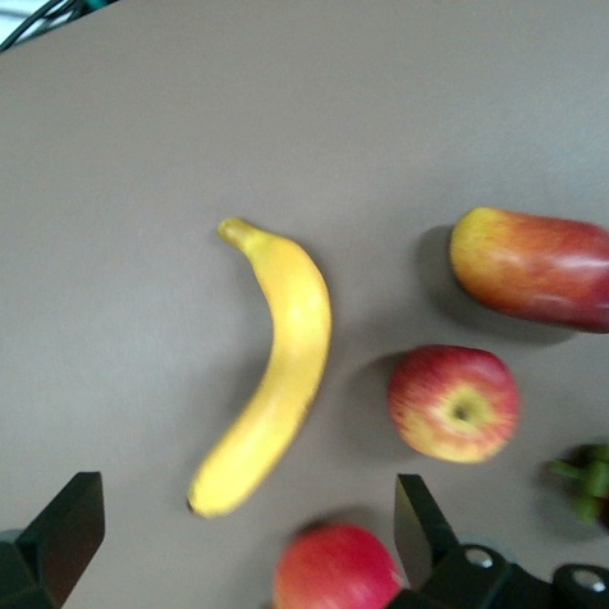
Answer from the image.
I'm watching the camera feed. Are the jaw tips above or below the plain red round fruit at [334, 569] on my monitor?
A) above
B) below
A
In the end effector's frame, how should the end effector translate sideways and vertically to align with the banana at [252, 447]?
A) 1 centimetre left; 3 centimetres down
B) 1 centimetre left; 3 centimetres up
A
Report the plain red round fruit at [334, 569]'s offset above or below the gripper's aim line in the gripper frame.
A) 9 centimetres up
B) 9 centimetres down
B
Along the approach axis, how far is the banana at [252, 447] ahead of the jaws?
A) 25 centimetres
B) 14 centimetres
B
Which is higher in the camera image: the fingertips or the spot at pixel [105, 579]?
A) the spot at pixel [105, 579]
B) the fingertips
B
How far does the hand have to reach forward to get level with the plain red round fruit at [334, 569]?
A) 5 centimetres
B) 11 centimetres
B
